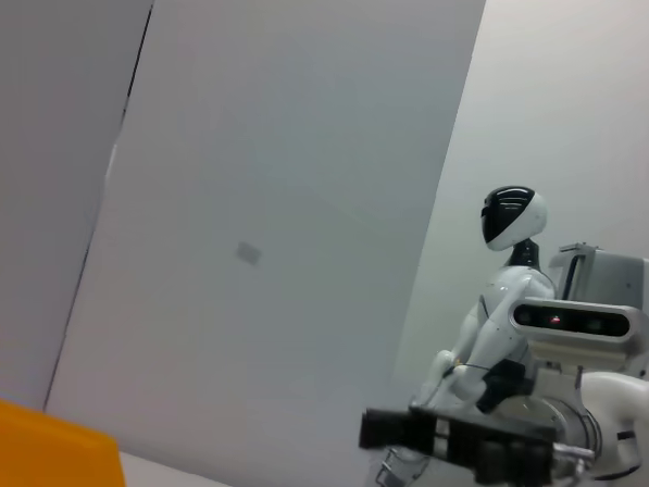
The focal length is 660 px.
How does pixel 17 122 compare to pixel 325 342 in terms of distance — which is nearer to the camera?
pixel 17 122

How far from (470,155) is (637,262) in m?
0.850

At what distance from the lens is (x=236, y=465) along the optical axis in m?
0.787

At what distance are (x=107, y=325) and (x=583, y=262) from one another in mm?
1535

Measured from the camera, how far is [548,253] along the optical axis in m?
2.523

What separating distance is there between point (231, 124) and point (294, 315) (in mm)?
247

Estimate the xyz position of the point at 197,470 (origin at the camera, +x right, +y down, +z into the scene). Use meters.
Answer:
(-0.152, 0.271, 0.788)

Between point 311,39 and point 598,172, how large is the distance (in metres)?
2.090

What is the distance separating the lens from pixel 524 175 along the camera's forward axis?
8.498 feet

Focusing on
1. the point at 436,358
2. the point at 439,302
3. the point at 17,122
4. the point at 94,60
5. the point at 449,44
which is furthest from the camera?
the point at 439,302

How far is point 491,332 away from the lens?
6.107 ft

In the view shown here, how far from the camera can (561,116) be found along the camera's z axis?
2631mm

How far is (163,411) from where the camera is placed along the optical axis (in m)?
0.793

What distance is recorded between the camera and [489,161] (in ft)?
8.480

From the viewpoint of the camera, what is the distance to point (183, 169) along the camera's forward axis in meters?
0.810

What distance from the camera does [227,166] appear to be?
0.809 m

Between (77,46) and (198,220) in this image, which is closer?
(77,46)

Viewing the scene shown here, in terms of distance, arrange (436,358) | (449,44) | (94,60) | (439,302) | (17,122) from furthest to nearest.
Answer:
(439,302), (436,358), (449,44), (94,60), (17,122)

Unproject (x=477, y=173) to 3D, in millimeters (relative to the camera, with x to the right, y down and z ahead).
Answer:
(587, -269, 2567)

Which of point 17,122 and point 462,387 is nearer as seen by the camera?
point 17,122

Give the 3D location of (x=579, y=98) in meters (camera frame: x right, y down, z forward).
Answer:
(0.997, -0.568, 2.644)

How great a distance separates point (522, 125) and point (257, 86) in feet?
6.584

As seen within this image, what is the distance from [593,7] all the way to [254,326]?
8.014 feet
